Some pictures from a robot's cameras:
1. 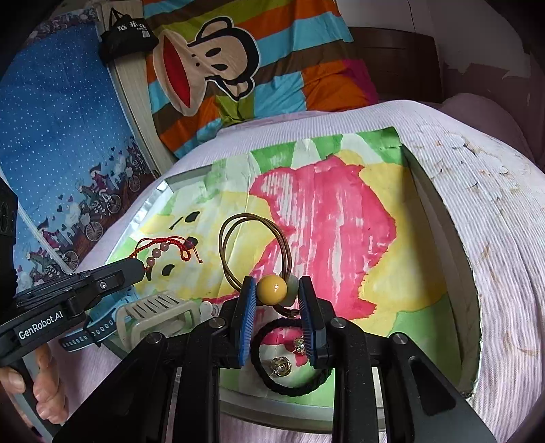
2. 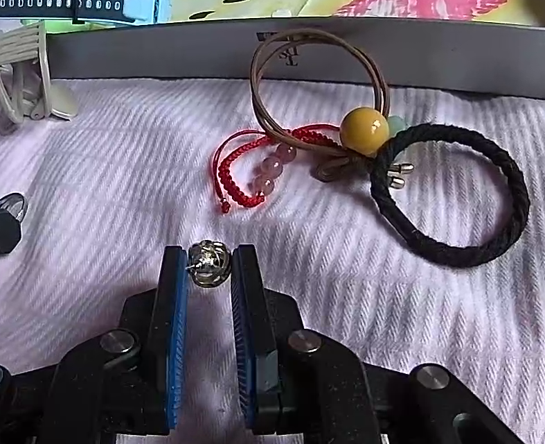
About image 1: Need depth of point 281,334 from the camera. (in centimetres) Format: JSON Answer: {"result_cm": 13.0}
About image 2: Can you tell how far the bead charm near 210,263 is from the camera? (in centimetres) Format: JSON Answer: {"result_cm": 12.5}
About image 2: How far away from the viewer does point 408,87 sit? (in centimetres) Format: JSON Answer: {"result_cm": 17.9}
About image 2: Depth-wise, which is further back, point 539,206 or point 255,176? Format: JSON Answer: {"result": "point 255,176"}
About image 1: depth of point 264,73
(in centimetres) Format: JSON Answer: {"result_cm": 95.2}
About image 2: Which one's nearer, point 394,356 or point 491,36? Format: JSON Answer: {"result": "point 394,356"}
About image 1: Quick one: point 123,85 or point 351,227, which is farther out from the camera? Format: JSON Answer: {"result": "point 123,85"}
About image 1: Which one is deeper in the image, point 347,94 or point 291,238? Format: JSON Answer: {"result": "point 347,94"}
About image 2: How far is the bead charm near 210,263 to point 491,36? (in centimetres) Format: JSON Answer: {"result_cm": 13.8}
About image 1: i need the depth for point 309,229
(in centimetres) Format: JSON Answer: {"result_cm": 18.8}
